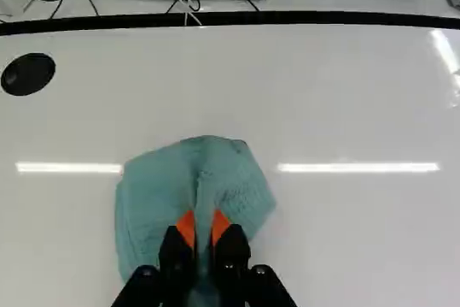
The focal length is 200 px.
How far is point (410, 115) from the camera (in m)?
0.296
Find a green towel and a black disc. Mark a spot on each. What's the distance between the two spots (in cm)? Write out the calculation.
Green towel: at (204, 174), depth ~ 16.9 cm
Black disc: at (29, 73), depth ~ 32.3 cm
Gap in the image plane ~ 32.6 cm
Depth gap = 32.3 - 16.9 = 15.4 cm
Distance = sqrt(gap in the image plane**2 + depth gap**2) = sqrt(32.6**2 + 15.4**2) = 36.1 cm
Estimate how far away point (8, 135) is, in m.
0.286
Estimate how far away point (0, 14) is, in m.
0.353
